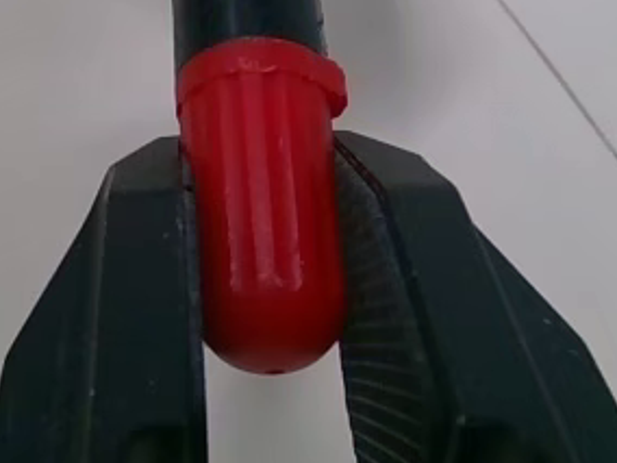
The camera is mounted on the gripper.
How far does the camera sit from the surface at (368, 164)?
Close to 8.7 cm.
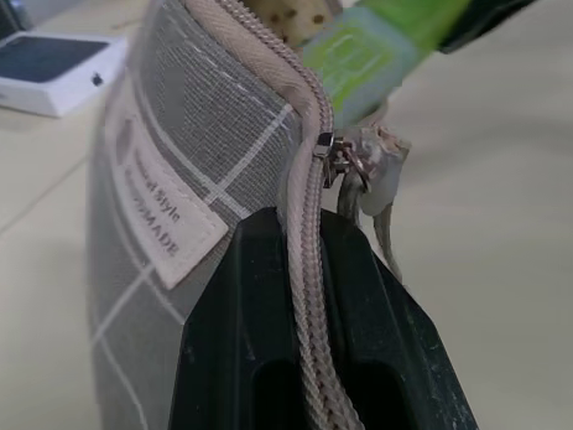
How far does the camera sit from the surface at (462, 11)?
Close to 14.7 cm.
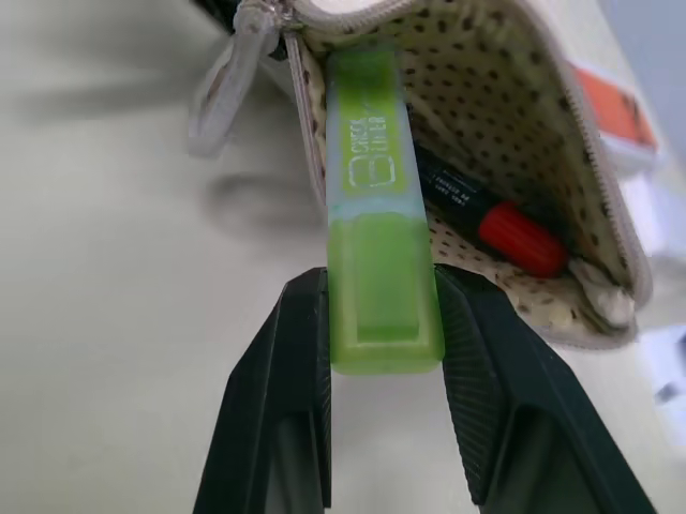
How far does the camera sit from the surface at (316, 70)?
Close to 12.8 cm.
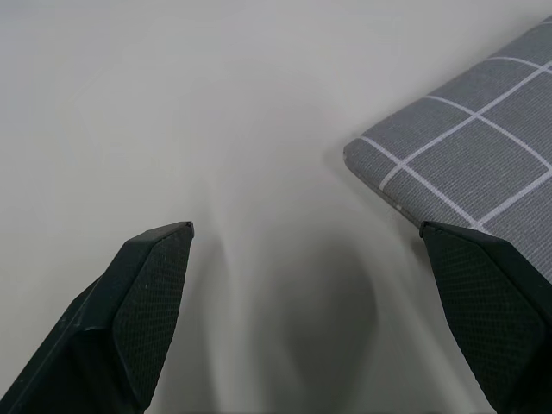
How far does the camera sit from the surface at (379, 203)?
Close to 13.6 cm.
